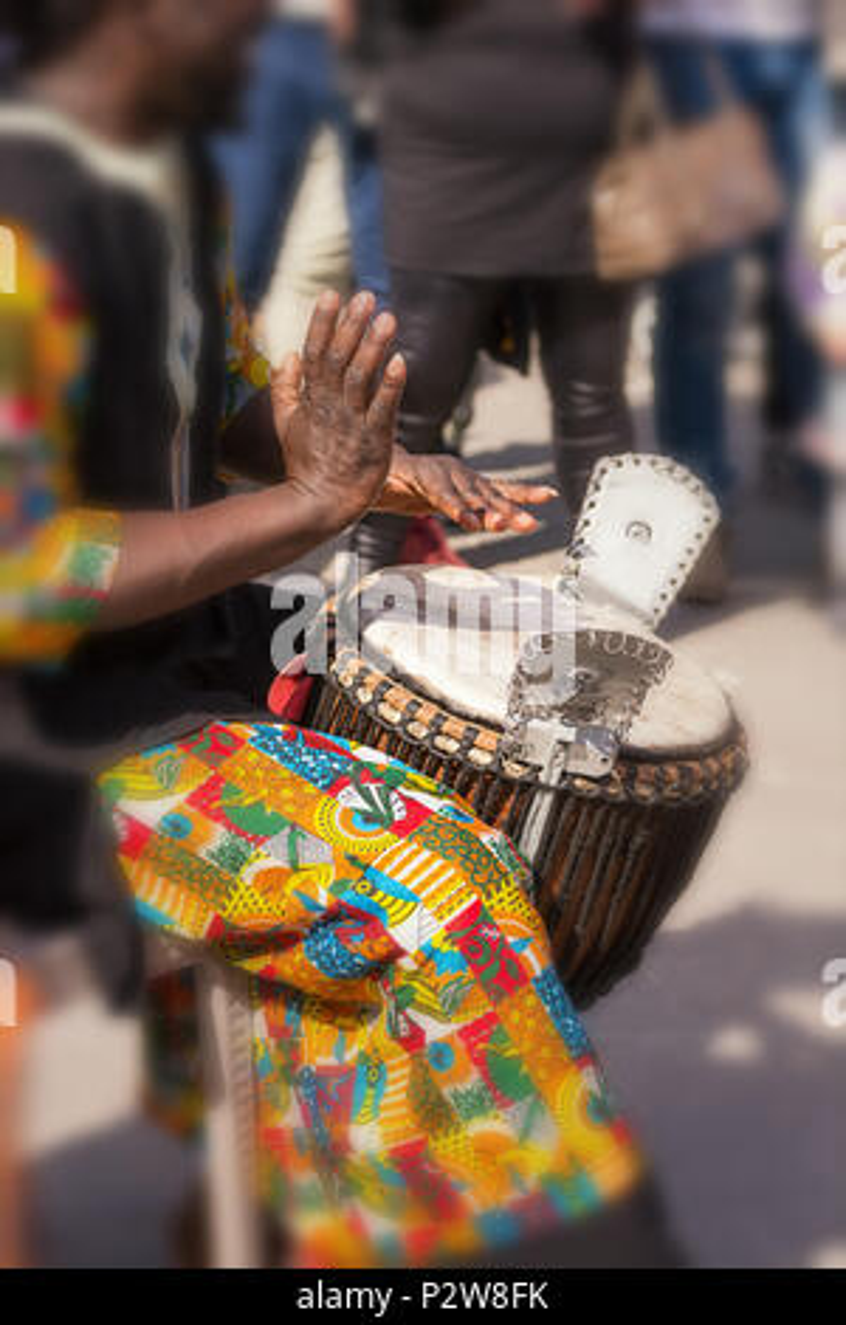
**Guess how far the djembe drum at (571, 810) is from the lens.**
The depth is 231 centimeters.

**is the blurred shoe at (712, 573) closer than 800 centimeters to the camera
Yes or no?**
yes

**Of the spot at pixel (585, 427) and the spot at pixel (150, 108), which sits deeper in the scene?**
Looks like the spot at pixel (585, 427).

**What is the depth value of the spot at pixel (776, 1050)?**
It's 277 centimeters away.

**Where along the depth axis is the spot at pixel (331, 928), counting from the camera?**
It's roughly 216 centimeters from the lens.

